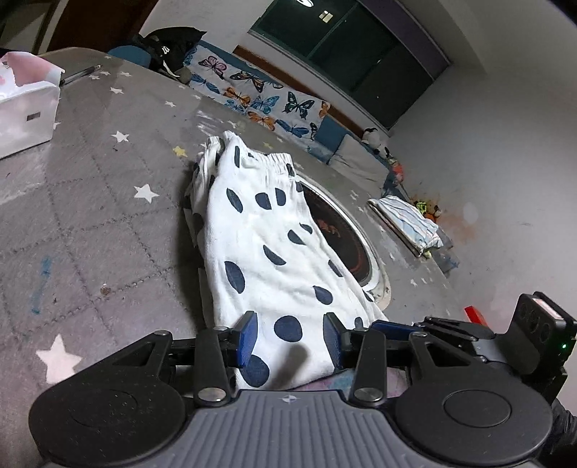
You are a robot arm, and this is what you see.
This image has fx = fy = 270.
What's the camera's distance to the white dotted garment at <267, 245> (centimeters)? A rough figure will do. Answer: about 21 centimetres
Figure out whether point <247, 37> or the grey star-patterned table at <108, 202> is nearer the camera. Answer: the grey star-patterned table at <108, 202>
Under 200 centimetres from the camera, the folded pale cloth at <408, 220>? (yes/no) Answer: yes
